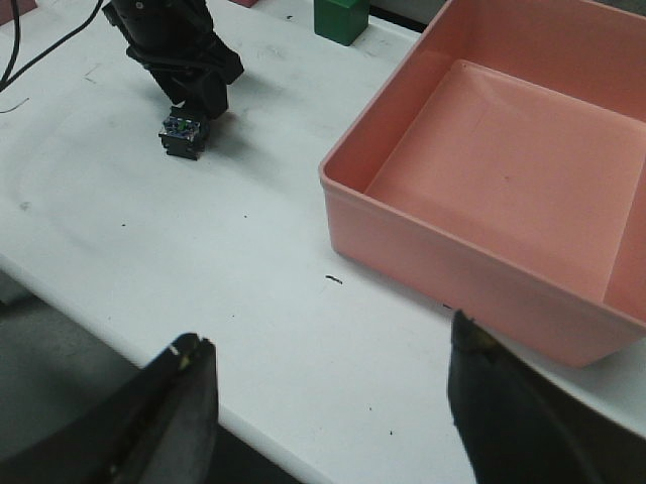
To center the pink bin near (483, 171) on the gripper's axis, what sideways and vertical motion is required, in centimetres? right: 15.1cm; down: 4.4cm
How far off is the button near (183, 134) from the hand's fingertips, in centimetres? 39.3cm
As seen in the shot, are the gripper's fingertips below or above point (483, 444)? above
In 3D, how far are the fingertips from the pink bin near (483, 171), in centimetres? 40.3cm
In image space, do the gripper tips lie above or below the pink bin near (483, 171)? below
